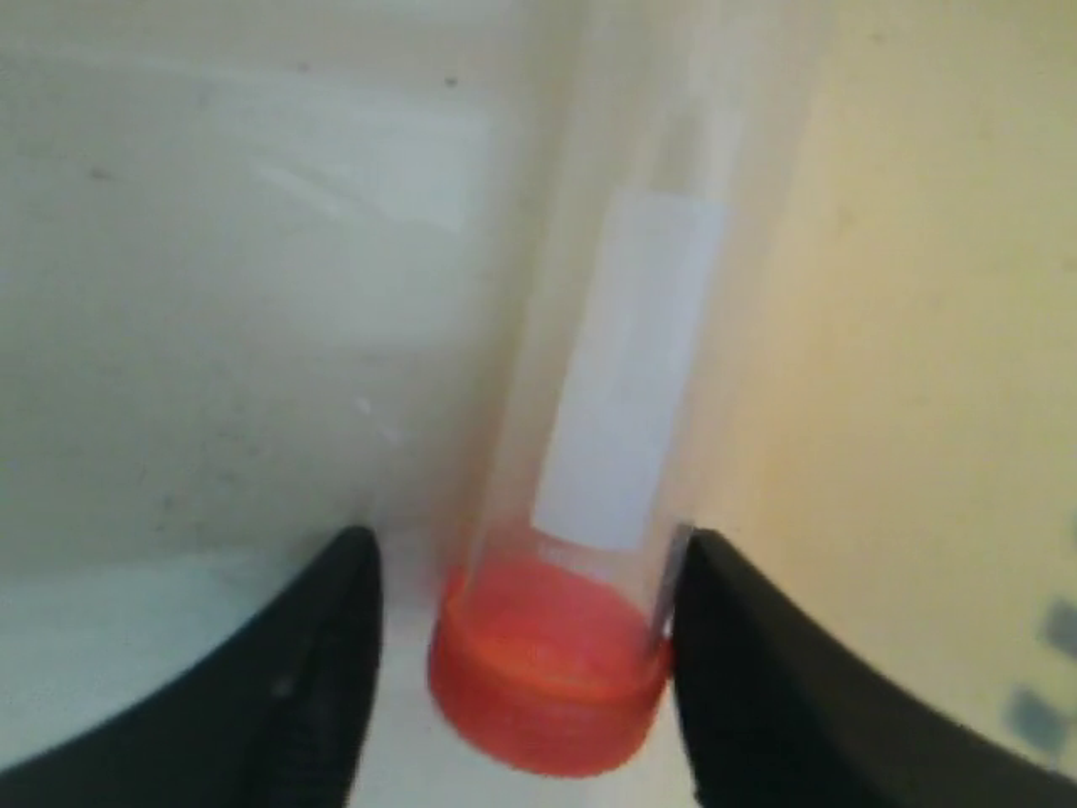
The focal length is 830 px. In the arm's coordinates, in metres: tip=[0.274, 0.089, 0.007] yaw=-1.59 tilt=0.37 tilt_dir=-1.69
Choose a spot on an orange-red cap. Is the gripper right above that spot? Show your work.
Orange-red cap: at (547, 691)
Spot straight below the gripper: (532, 590)
Error right in the picture ≈ -0.007 m
Error up in the picture ≈ 0.002 m
Picture right, in the arm's axes = (cos(yaw), sin(yaw)) = (cos(-1.59), sin(-1.59)) = (-0.019, -1.000)
Picture up, in the arm's axes = (-sin(yaw), cos(yaw)) = (1.000, -0.019)
Move = error right × picture right + error up × picture up = -0.007 × (-0.019, -1.000) + 0.002 × (1.000, -0.019) = (0.002, 0.007) m
Goal = tip + move = (0.274, 0.089) + (0.002, 0.007) = (0.276, 0.096) m
Distance to move = √(0.002² + 0.007²) = 0.007 m
Lined up (within 0.02 m)? 0.007 < 0.02, so yes
